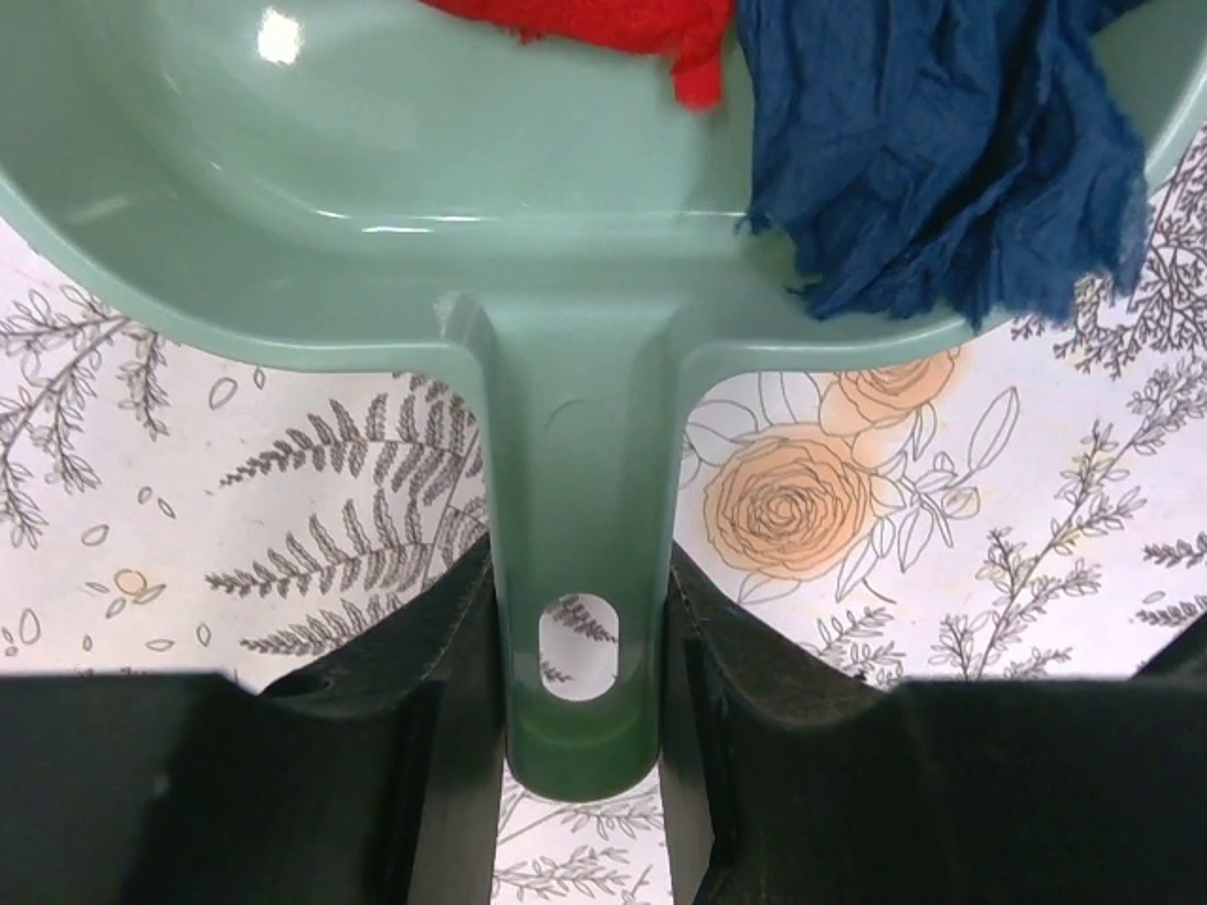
Question: If I want to set a napkin beside the handle on the side away from the pale green dustpan, which side of the handle is that in the image, left or right?
Answer: Right

Question: Which horizontal direction in the image must a gripper holding the pale green dustpan go to deliver it to the handle, left or right?
Answer: Right

Question: Rotating the picture 90 degrees counterclockwise, which would sit farther right, the handle or the pale green dustpan?
Answer: The handle

